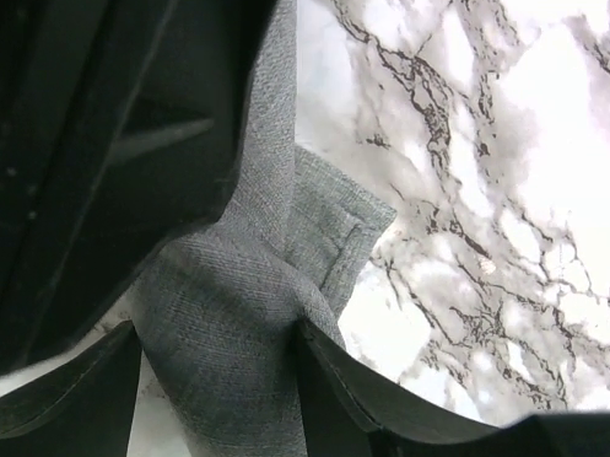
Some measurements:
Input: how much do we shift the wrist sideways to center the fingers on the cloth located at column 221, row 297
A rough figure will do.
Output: Something like 2 millimetres right.
